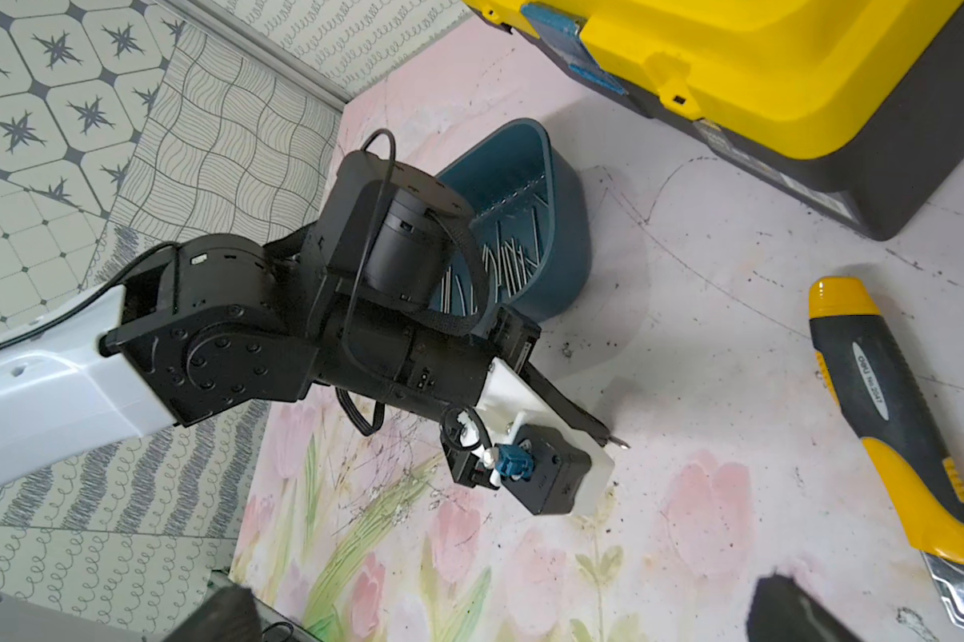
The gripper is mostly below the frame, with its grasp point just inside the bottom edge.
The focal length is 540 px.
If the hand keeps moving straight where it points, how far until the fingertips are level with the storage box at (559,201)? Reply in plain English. Estimated 12.9 inches.
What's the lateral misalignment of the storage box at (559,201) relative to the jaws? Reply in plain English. My estimate is 1.7 inches to the right.
